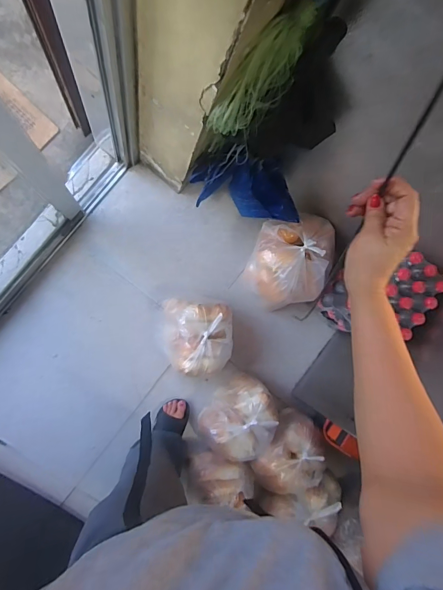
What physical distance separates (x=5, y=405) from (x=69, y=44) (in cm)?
92.7

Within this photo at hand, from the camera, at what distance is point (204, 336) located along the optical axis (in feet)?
3.251

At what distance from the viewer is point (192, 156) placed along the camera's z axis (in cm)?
83.8

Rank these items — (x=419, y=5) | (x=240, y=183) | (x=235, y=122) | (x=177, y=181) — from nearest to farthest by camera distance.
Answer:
(x=419, y=5)
(x=235, y=122)
(x=240, y=183)
(x=177, y=181)

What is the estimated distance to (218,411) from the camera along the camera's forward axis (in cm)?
105.1

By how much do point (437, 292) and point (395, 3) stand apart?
0.668 m

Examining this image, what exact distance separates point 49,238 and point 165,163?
39.5 cm

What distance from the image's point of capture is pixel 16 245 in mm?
1054

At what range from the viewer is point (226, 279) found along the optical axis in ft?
3.776

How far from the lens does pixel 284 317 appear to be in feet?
3.852

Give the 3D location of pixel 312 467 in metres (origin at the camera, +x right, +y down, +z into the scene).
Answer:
(0.267, 0.506, 1.061)

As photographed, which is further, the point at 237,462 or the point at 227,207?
the point at 227,207

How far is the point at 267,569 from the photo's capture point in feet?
0.837

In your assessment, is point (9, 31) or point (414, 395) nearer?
point (414, 395)

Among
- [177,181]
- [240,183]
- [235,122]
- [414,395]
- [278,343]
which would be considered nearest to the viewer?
[414,395]

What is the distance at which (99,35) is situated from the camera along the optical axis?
0.570m

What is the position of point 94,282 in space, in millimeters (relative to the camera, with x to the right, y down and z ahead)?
(-389, -39, 1110)

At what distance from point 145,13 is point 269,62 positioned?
19.9 cm

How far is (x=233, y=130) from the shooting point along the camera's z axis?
0.655 metres

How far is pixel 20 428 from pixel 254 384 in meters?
0.695

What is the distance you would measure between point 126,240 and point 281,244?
0.475 m

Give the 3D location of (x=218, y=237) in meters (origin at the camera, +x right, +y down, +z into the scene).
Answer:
(-0.008, -0.180, 1.131)
